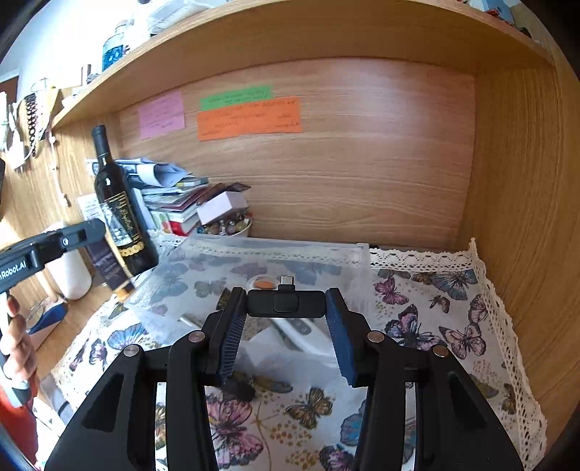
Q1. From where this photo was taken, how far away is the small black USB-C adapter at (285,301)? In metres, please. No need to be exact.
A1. Around 0.12 metres

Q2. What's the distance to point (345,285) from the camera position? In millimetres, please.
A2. Around 306 millimetres

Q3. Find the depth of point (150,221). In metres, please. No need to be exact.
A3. Around 0.37 metres

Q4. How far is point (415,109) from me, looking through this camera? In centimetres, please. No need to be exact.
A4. Around 27 centimetres

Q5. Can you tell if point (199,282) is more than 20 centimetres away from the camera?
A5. Yes

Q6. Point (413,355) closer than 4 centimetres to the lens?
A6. No

